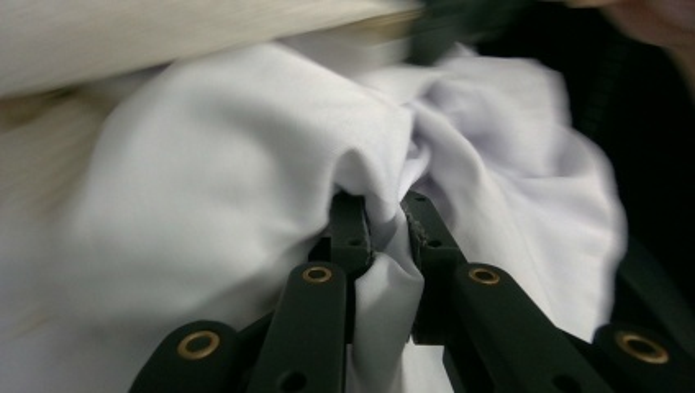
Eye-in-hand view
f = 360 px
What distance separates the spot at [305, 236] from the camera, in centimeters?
8.7 centimeters.

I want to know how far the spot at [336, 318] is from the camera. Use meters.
0.061 meters.

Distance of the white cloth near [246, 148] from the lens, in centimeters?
8.3 centimeters.

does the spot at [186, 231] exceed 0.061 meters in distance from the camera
Yep.

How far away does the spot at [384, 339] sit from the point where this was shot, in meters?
0.072 meters.

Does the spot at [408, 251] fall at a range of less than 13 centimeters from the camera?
Yep.

